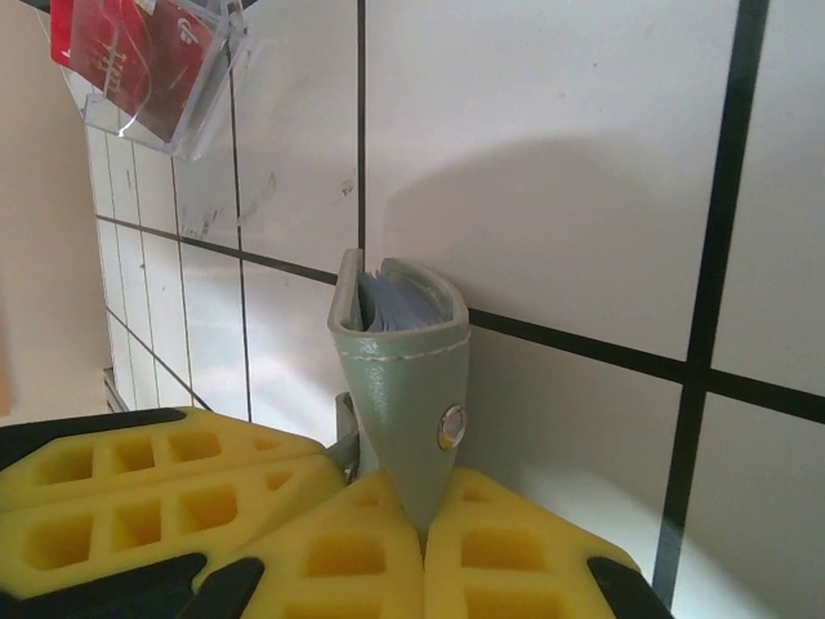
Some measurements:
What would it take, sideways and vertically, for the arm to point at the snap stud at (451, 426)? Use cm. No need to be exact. 0 cm right and 2 cm up
